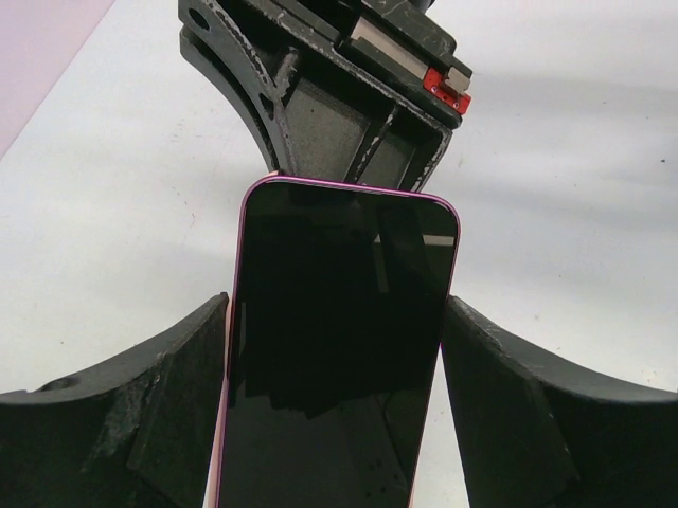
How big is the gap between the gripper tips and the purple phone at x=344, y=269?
I'd put it at 2 cm.
